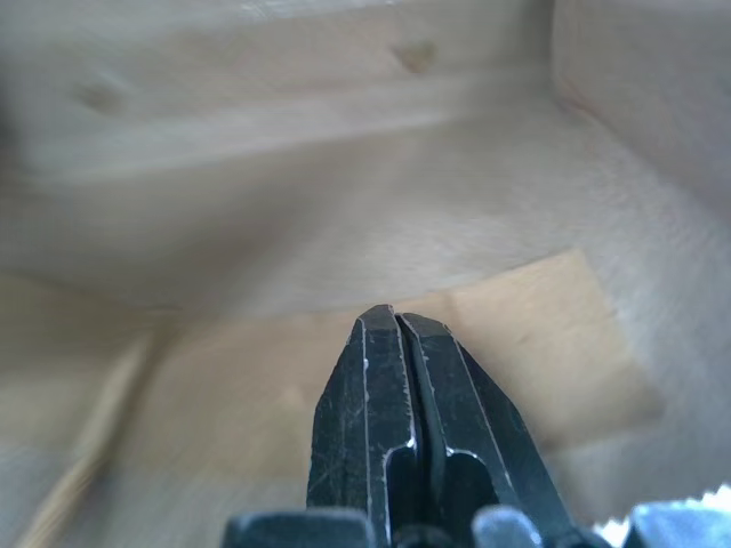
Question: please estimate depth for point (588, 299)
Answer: 10.8 centimetres

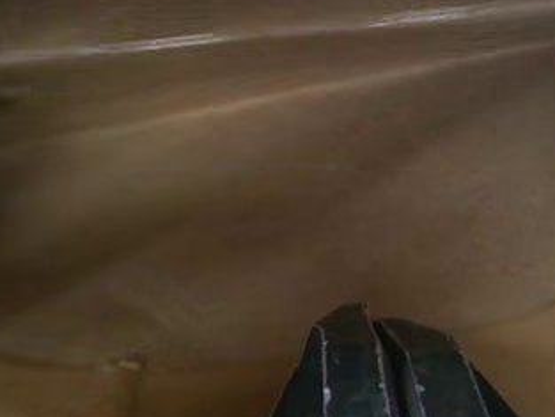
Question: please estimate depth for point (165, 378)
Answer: 10.6 centimetres

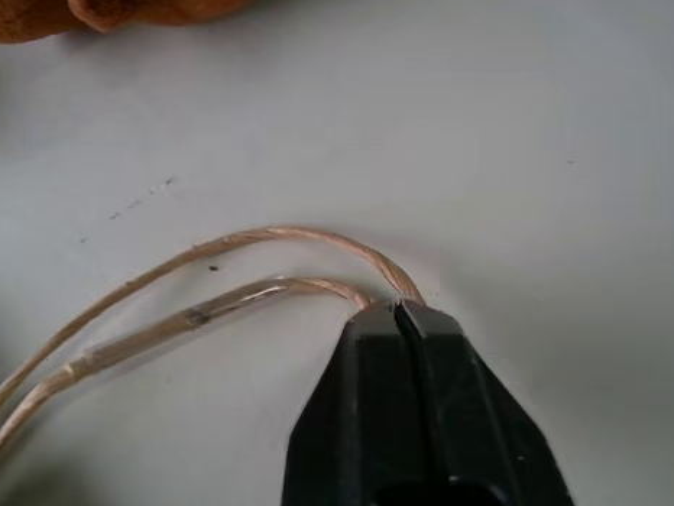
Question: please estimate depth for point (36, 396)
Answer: 13.0 centimetres

